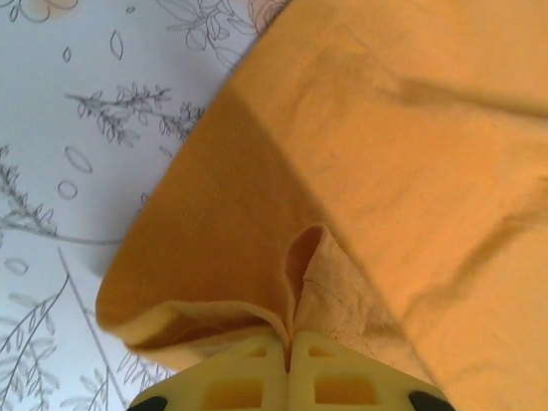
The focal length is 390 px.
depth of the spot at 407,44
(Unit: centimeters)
21 centimeters
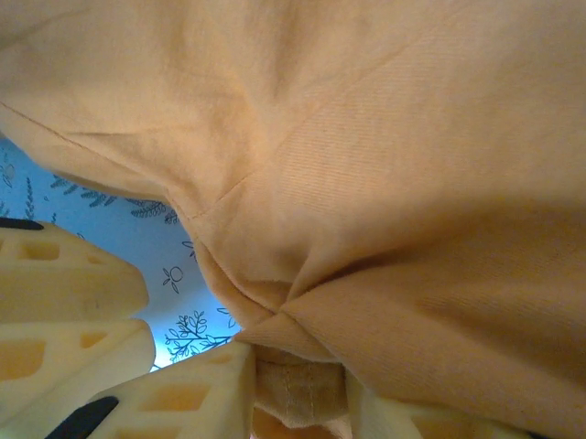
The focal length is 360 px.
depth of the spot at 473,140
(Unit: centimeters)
7 centimeters
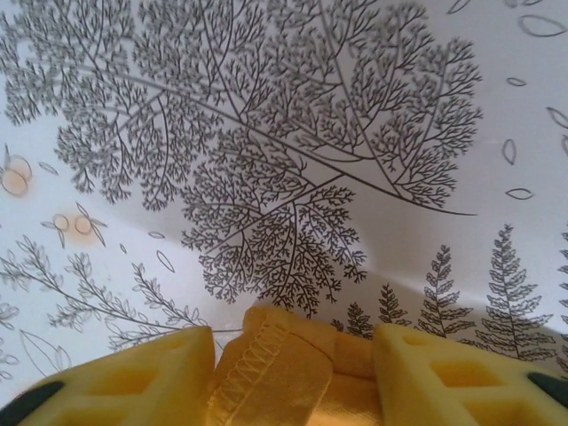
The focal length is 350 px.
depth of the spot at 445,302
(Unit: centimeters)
11 centimeters
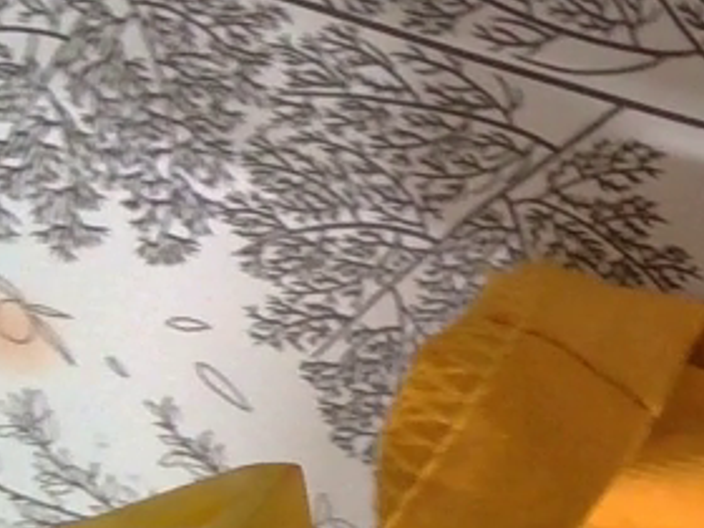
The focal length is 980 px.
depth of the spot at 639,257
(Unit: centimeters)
11 centimeters
